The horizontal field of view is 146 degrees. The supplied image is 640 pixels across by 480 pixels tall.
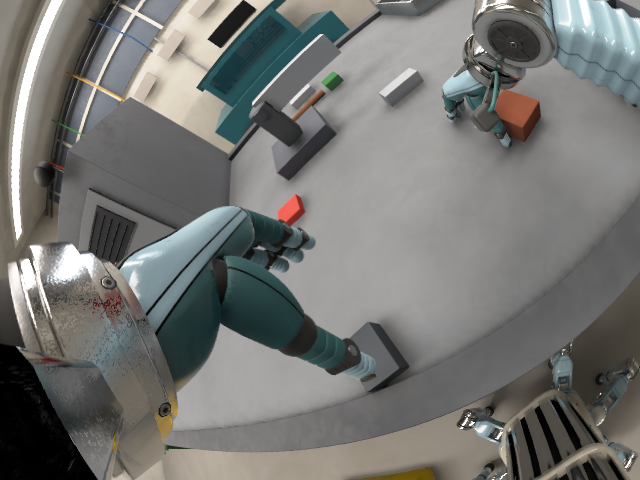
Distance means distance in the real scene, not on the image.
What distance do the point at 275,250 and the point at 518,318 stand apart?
0.747ft

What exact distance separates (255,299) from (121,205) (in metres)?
0.722

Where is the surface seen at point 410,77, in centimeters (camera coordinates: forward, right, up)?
(38.7, 17.3, 31.0)

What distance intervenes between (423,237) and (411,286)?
65 mm

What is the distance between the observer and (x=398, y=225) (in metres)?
0.335

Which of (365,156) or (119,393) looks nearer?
(119,393)

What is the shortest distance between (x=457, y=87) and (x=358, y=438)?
424mm

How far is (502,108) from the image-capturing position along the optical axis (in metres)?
0.238

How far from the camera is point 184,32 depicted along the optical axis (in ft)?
7.236

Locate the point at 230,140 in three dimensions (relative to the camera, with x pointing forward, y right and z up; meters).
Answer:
(2.697, -1.068, 1.187)

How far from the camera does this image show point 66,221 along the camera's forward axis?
506 millimetres

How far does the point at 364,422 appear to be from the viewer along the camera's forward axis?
23.5 cm

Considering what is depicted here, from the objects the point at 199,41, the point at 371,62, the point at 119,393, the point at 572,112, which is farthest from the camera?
the point at 199,41

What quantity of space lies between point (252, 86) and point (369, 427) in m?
2.897

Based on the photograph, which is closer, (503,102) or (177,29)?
(503,102)

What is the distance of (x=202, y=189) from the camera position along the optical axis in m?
0.750

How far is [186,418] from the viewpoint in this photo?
549 mm

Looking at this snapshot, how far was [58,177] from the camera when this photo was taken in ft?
9.070

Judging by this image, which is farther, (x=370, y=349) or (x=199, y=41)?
(x=199, y=41)

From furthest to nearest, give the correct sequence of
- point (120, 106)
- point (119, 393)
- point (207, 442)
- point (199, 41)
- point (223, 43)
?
point (199, 41) → point (223, 43) → point (120, 106) → point (207, 442) → point (119, 393)

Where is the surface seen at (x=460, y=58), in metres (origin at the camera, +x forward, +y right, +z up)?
(0.348, 0.278, 0.359)

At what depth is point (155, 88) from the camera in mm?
2645

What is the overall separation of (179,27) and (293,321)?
4010 mm
